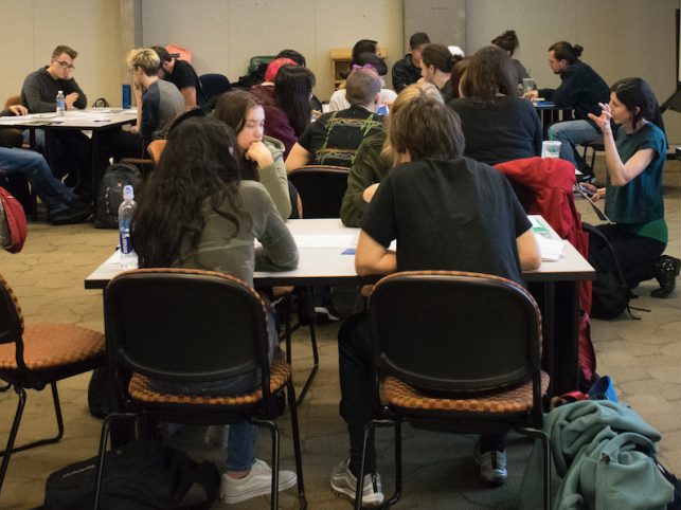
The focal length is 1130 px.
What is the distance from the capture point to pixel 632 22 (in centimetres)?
1169

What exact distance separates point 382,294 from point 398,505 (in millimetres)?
832

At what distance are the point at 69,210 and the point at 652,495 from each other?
6104mm

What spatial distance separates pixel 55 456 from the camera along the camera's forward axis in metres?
3.70

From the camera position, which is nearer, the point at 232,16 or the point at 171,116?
the point at 171,116

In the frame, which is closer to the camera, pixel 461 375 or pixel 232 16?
pixel 461 375

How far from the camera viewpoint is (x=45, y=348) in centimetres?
333

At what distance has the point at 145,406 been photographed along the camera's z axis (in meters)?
3.02

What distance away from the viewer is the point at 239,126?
423 cm

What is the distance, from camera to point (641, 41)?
1169 centimetres

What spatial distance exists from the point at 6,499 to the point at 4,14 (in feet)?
32.4

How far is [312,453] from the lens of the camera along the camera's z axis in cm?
371

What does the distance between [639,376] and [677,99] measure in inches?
236

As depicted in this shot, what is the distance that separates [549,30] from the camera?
38.9ft

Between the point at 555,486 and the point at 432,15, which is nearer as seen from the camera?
the point at 555,486

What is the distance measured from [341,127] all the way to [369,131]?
0.14 meters

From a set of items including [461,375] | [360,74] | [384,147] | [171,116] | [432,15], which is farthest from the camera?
[432,15]

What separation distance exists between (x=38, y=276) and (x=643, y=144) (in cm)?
334

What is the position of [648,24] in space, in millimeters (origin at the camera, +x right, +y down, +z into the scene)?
(3119, -2334, 11647)

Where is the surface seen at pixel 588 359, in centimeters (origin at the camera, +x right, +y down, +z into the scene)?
(89, 38, 413)

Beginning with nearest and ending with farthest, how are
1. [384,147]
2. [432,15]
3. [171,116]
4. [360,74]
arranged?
[384,147], [360,74], [171,116], [432,15]

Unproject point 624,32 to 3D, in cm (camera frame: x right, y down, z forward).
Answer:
(290, -228, 1173)

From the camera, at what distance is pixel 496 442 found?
3.49 meters
